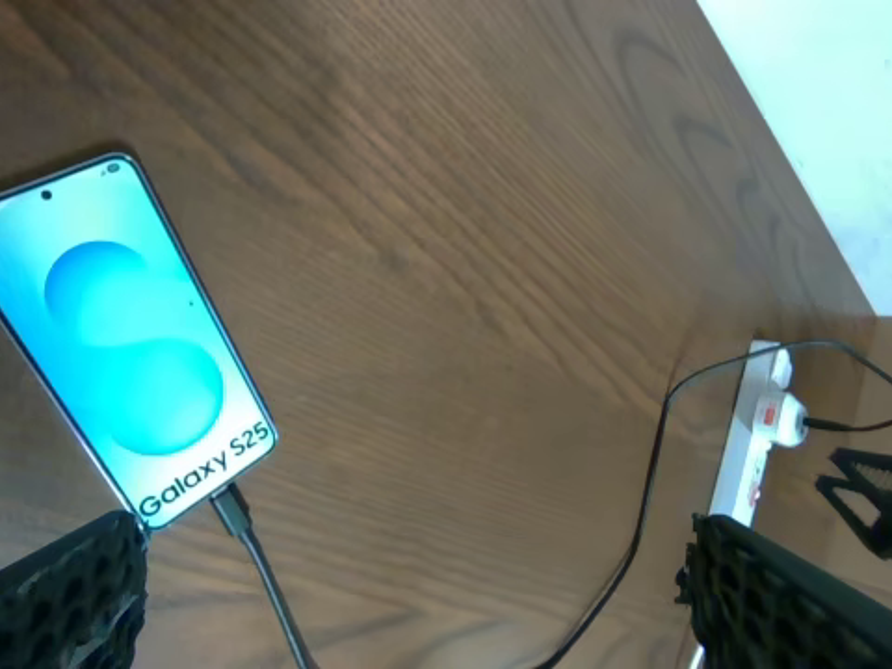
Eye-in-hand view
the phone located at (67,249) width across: 0.069 meters.
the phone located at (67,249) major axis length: 0.143 meters.
